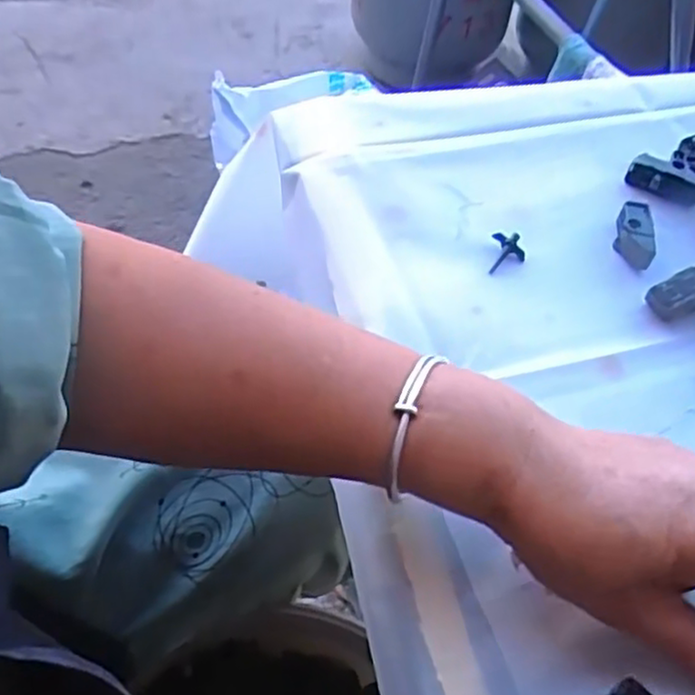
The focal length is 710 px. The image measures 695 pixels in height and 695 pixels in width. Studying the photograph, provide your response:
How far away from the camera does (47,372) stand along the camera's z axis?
23.1 centimetres

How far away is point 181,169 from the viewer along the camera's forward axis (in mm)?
1261

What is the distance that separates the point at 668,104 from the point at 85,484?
1.538 ft

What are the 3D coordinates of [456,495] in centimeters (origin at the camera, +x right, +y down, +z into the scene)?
(4.1, 5.6, 26.8)

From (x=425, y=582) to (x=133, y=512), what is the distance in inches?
6.83

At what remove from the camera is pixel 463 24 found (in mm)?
1252

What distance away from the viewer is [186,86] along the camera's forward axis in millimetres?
1314

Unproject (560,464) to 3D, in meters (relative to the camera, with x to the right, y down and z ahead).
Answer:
(0.078, 0.043, 0.260)

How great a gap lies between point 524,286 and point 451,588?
0.593 feet

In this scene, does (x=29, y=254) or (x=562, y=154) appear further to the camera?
(x=562, y=154)

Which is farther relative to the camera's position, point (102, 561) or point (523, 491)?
point (102, 561)

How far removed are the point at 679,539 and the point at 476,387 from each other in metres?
0.089

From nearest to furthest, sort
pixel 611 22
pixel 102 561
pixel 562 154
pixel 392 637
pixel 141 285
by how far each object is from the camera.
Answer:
pixel 141 285, pixel 392 637, pixel 102 561, pixel 562 154, pixel 611 22

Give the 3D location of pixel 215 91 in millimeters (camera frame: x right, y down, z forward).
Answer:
(-183, -355, 989)

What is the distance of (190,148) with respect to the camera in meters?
1.264

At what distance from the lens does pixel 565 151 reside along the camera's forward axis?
18.72 inches

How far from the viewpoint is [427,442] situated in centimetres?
26.3

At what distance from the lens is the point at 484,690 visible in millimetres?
280

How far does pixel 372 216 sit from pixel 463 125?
118mm

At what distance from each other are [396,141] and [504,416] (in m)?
0.255

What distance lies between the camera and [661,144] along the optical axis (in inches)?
18.56

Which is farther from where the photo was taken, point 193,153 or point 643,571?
point 193,153

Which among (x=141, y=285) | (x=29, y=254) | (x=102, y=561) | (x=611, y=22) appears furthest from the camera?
(x=611, y=22)
